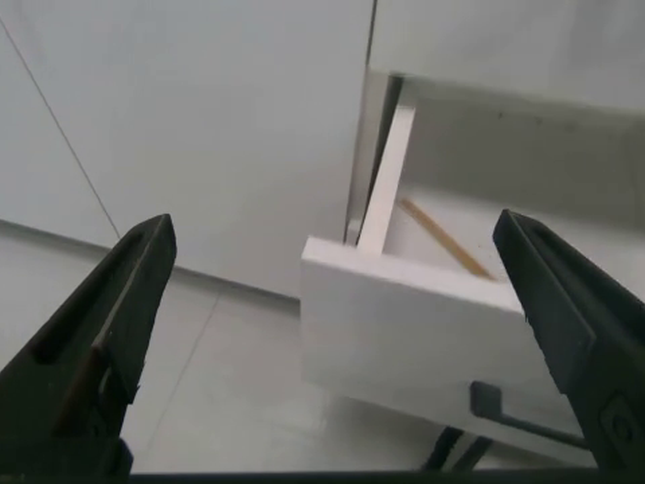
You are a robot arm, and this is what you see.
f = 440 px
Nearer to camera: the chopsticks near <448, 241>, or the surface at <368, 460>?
chopsticks near <448, 241>
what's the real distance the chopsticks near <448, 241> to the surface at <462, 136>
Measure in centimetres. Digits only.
18.1
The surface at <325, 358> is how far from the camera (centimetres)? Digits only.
34.8
